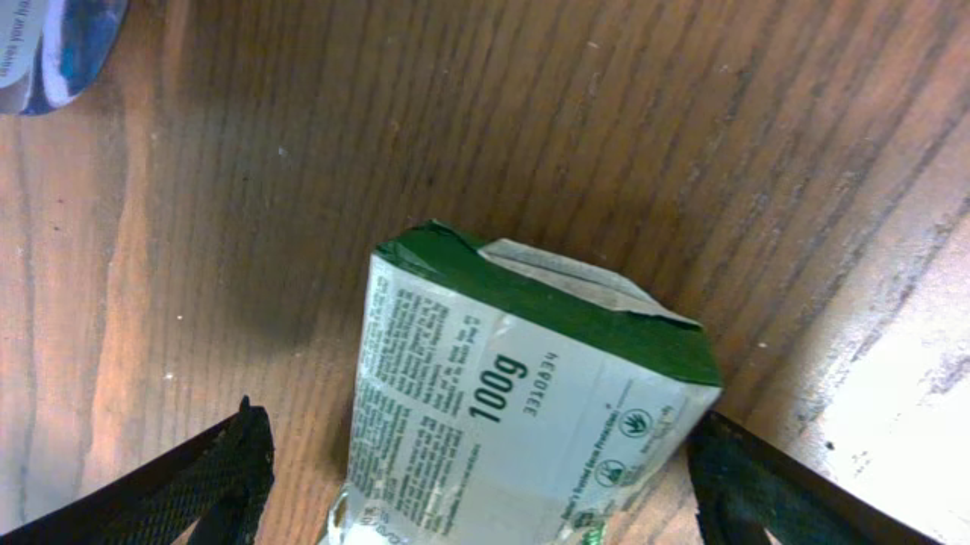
How does the green-white packet at pixel <540, 380> compare with the bottle at pixel <58, 32> in distance from the camera? Answer closer or farther.
Answer:
closer
In the image, to move the green-white packet at pixel <540, 380> to the bottle at pixel <58, 32>, is the direction down or up?
Answer:
up
Given that the bottle at pixel <58, 32> won't move, must the green-white packet at pixel <540, 380> go left or right to reach it?
Answer:
left
